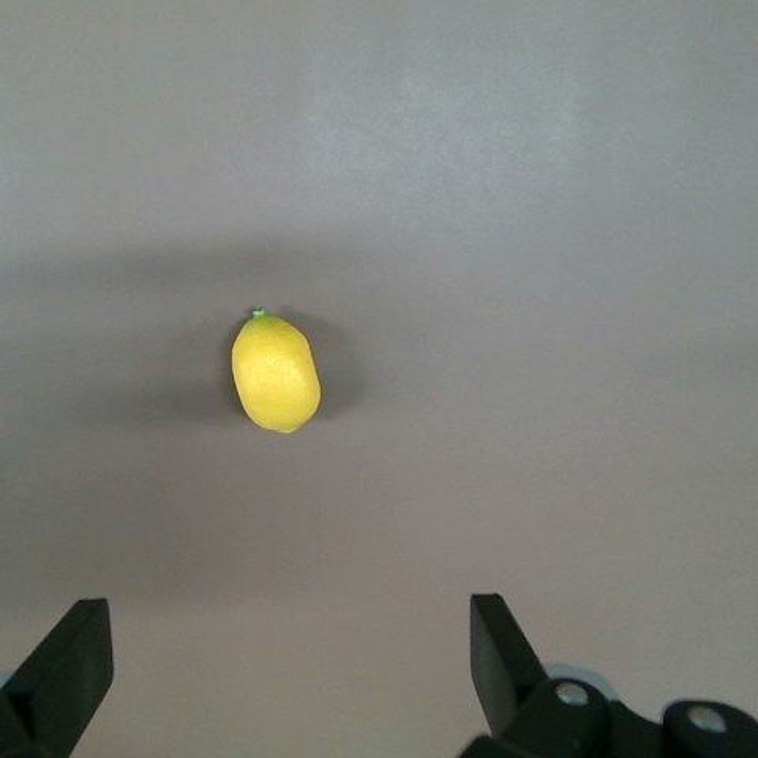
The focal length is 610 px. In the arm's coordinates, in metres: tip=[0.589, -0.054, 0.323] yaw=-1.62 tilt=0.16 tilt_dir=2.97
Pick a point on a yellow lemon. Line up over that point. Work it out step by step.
Yellow lemon: pixel (275, 373)
Spot straight below the gripper: (321, 344)
Gap right in the image ≈ -0.031 m
Gap up in the image ≈ -0.009 m
Image right, in the arm's axes = (cos(yaw), sin(yaw)) = (cos(-1.62), sin(-1.62)) = (-0.049, -0.999)
Image up, in the arm's axes = (-sin(yaw), cos(yaw)) = (0.999, -0.049)
Move = gap right · image right + gap up · image up = -0.031 · (-0.049, -0.999) + (-0.009) · (0.999, -0.049) = (-0.007, 0.031) m
New position = tip + move = (0.589, -0.054) + (-0.007, 0.031) = (0.582, -0.023) m
Length of the move = √((-0.007)² + 0.031²) = 0.032 m
Lined up to begin with (within 0.02 m)? 0.032 ≥ 0.02, so no
